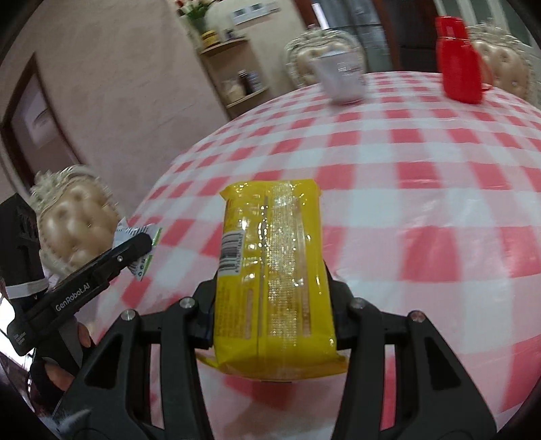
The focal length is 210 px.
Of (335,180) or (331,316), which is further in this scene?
(335,180)

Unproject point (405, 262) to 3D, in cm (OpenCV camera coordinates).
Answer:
(10.5, 3.9, 13.6)

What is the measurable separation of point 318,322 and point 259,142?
424 mm

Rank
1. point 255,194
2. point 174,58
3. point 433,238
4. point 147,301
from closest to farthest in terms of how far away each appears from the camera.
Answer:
point 255,194
point 433,238
point 147,301
point 174,58

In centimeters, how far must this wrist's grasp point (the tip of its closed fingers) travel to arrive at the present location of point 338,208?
11.2

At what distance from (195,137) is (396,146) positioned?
1.020m

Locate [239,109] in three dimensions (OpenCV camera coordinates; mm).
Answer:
(-197, -598, 1095)

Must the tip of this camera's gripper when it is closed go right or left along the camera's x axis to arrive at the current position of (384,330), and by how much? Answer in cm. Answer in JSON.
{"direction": "right", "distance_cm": 4.2}

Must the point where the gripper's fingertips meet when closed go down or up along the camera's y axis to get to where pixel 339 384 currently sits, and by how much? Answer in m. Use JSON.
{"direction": "down", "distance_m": 0.073}

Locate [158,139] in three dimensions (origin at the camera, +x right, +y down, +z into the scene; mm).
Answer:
(-636, -403, 979)

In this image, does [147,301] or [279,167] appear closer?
[147,301]

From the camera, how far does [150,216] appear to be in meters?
0.386

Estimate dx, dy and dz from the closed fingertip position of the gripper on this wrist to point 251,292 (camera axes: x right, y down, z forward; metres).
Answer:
(-0.010, -0.005, -0.051)

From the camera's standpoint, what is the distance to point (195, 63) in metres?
0.786

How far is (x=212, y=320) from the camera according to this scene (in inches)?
2.87

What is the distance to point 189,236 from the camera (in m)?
0.275

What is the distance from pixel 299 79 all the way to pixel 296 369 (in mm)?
1413

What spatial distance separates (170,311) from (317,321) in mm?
58

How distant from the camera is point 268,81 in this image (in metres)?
1.179

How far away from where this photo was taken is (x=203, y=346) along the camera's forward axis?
65mm

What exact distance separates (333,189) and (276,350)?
0.654 feet

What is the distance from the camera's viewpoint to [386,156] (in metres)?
0.242

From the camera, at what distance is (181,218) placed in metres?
0.322

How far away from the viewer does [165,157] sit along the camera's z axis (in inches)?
41.24

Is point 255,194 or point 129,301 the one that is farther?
point 129,301

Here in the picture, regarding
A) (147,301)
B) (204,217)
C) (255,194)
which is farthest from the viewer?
(204,217)

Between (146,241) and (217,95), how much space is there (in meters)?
1.036
